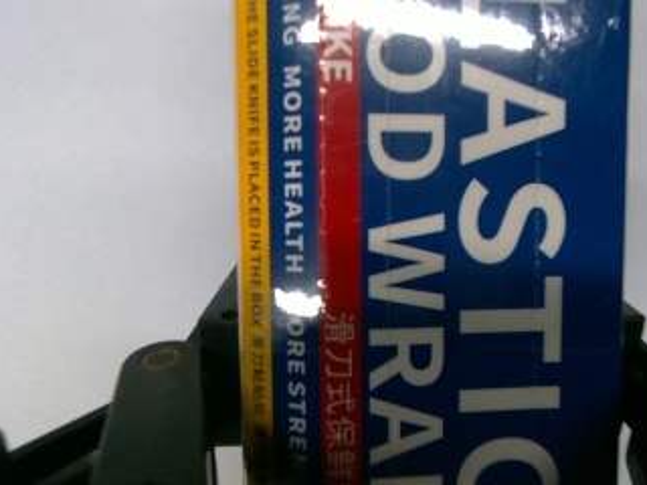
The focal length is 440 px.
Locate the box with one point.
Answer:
[498, 203]

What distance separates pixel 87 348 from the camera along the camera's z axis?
172 mm

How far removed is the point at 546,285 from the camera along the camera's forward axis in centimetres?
5.5

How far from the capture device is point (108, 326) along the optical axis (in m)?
0.172

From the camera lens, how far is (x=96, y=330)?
0.172 meters

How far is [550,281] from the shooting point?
0.055 m

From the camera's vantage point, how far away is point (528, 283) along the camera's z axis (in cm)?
5.5
